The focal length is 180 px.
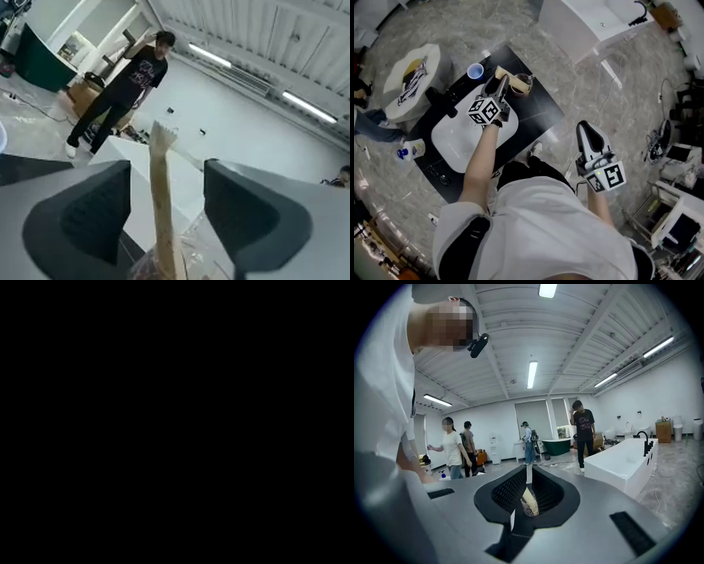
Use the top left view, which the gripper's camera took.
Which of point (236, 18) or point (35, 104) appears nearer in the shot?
point (35, 104)

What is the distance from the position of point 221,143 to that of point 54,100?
11.858 feet

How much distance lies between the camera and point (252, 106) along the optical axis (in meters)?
4.329

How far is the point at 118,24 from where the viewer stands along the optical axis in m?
3.200

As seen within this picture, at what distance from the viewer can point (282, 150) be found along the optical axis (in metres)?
4.124

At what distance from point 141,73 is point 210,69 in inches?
130.48

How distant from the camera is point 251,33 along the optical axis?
259.3cm

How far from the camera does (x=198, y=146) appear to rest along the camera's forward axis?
15.032ft

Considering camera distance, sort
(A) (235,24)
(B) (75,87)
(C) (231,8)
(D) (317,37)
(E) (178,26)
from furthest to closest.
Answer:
(E) (178,26) > (B) (75,87) > (A) (235,24) > (C) (231,8) > (D) (317,37)

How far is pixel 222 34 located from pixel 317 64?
186.4 centimetres

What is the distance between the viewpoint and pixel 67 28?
7.953 feet

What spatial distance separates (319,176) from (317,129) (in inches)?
44.08

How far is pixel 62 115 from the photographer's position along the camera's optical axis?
7.258ft

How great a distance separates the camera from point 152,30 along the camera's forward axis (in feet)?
13.148

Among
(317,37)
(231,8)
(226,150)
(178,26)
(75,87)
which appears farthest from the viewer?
(226,150)

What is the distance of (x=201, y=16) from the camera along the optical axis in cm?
278.6

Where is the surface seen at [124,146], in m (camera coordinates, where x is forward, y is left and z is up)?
(1.246, 0.337, -0.053)

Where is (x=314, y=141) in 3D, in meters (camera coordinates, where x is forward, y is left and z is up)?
(3.927, -3.303, -0.251)

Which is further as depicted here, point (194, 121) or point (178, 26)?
point (194, 121)

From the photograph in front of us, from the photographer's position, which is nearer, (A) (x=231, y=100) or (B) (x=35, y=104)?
(B) (x=35, y=104)

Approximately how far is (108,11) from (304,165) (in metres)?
5.554

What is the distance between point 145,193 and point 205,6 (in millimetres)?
3100

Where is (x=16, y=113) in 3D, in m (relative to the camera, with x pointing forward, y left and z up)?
(1.410, 1.503, 0.147)
